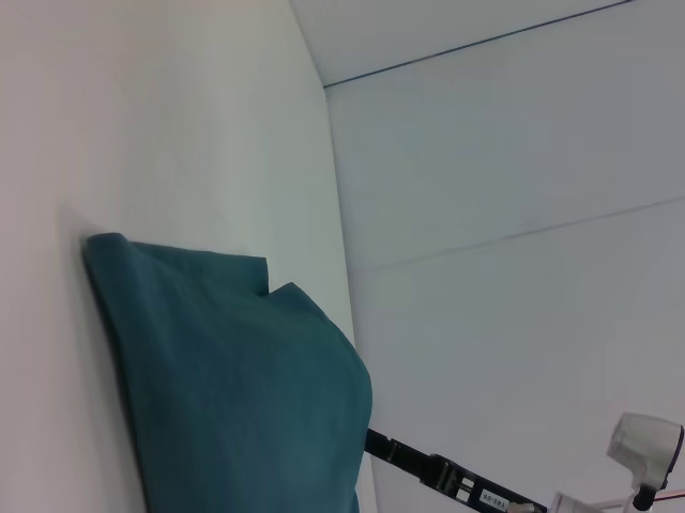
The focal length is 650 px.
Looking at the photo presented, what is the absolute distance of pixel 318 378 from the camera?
17.17 inches

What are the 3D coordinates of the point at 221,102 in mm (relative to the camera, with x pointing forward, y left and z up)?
(548, 96, 133)

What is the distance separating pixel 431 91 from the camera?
1081mm

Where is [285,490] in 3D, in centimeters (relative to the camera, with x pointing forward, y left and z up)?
(35.9, 2.7, -12.6)

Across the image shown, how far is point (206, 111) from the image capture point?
1.660ft

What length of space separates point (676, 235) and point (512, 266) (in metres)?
0.214

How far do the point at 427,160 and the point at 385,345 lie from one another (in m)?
0.311

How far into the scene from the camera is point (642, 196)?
90.8cm

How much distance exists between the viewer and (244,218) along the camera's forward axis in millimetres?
543

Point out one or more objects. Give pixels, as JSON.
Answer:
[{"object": "thin dark bar", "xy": [375, 440]}]

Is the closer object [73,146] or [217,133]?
[73,146]

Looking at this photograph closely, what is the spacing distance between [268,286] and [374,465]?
397 millimetres

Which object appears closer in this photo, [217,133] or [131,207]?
[131,207]

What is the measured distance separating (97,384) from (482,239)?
2.394 feet

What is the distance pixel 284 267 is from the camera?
0.632 m

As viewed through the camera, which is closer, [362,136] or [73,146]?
[73,146]

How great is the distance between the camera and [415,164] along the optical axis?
3.382 ft

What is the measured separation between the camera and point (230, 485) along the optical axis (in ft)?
1.021
